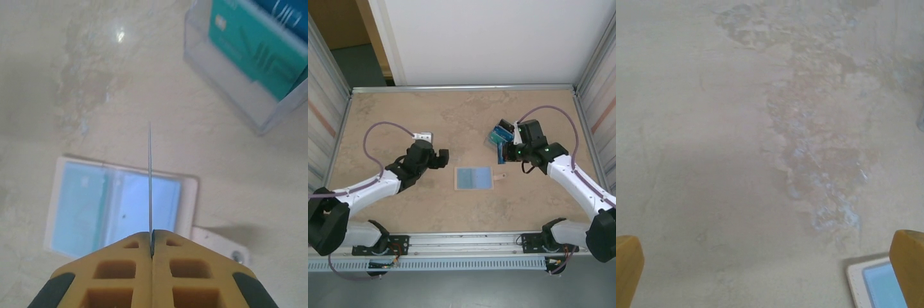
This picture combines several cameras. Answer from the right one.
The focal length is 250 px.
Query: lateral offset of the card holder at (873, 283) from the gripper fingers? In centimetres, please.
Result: I'd say 8.5 centimetres right.
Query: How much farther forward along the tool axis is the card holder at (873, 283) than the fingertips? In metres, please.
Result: Still 0.059 metres.
